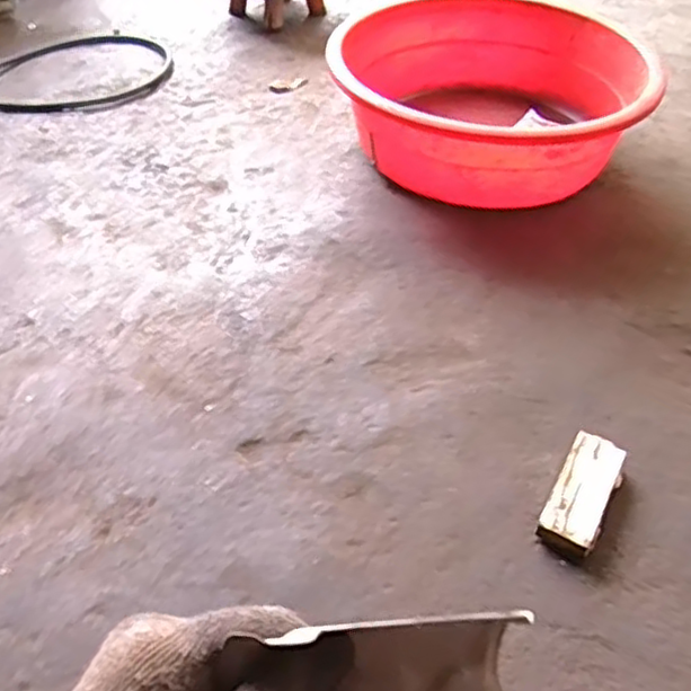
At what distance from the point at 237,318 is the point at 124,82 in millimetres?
825

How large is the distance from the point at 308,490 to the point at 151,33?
138.2 centimetres

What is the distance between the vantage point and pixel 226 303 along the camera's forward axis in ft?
3.676

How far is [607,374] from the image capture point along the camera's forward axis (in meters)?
1.017

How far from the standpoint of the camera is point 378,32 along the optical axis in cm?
148.7

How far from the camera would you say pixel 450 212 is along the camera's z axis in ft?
4.259

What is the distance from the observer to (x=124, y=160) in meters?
1.419

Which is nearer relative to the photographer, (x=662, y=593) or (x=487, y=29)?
(x=662, y=593)

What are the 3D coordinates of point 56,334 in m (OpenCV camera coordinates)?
(-0.414, -0.016, 1.073)

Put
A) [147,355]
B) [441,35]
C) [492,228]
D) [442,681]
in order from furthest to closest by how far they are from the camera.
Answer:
[441,35] > [492,228] > [147,355] > [442,681]

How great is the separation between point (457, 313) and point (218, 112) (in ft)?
2.511

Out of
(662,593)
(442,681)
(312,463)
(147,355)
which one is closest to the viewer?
(442,681)

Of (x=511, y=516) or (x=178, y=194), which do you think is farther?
(x=178, y=194)

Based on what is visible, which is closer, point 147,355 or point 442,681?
point 442,681

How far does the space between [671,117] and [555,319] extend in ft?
2.354

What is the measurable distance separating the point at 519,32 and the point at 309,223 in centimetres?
66.3

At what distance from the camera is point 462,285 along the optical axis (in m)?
1.153

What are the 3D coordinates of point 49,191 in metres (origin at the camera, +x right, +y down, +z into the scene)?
(-0.528, -0.275, 1.333)

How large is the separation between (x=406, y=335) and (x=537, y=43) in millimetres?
823

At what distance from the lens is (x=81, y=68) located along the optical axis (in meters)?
1.670

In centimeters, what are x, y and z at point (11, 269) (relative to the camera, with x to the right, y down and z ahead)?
(-52.3, -11.8, 117.2)

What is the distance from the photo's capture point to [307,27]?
6.235ft

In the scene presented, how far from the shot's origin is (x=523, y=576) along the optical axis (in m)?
0.823
